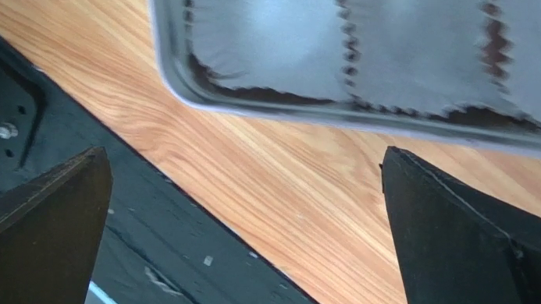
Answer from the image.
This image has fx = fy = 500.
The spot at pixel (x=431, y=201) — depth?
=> 11.1 cm
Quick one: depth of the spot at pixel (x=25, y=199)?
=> 10.0 cm
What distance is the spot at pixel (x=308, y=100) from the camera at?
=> 23.4 cm
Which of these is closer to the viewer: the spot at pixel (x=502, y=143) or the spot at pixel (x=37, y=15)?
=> the spot at pixel (x=502, y=143)
